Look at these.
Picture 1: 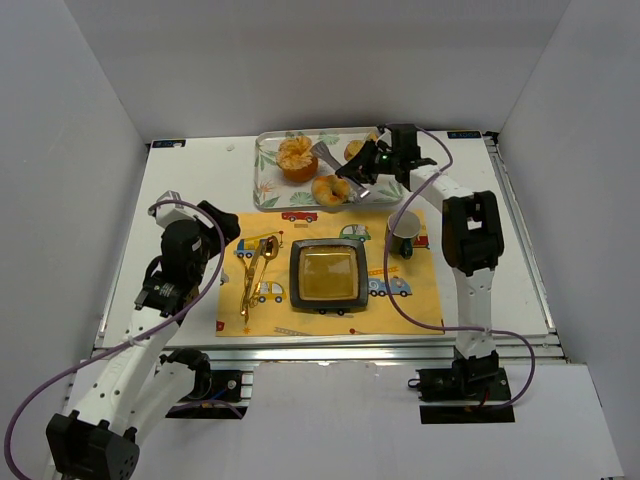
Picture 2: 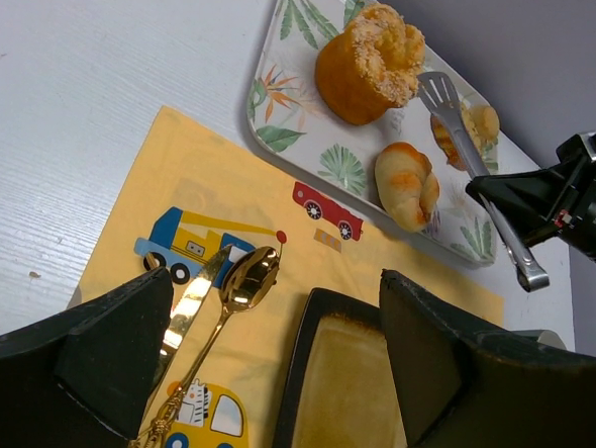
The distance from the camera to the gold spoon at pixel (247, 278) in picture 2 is 13.2 inches.
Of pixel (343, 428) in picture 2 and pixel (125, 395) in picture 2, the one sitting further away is pixel (343, 428) in picture 2.
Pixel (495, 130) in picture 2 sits 24.7 inches from the camera.
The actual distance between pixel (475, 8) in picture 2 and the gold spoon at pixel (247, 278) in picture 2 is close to 19.8 inches.
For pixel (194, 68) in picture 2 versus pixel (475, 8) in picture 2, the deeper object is pixel (475, 8) in picture 2.
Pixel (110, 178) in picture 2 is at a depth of 12.4 inches.
